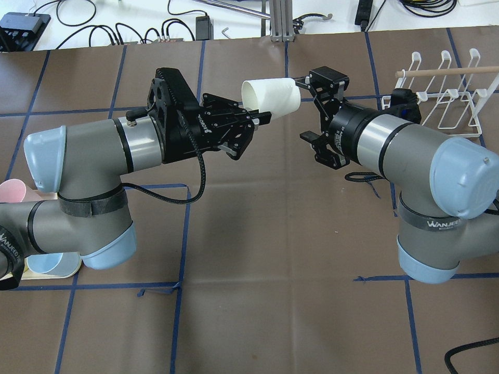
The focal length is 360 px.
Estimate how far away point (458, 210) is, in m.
0.363
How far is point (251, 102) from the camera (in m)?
0.644
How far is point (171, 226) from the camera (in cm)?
85.7
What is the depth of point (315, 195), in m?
0.866
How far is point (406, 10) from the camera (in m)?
1.212
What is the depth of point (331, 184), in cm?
87.2
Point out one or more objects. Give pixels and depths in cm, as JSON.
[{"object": "aluminium frame post", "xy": [281, 11], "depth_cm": 97.3}, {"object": "black power adapter", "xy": [204, 27], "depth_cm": 120.3}, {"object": "white wire cup rack", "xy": [468, 89], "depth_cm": 92.3}]
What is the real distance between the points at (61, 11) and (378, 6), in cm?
112.0
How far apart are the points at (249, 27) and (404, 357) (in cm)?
106.2
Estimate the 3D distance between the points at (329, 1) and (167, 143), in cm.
100.1
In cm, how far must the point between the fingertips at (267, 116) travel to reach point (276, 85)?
5.1
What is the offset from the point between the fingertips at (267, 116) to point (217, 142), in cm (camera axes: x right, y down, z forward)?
-7.1, 5.1, -7.4
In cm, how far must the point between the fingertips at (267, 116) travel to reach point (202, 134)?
12.5
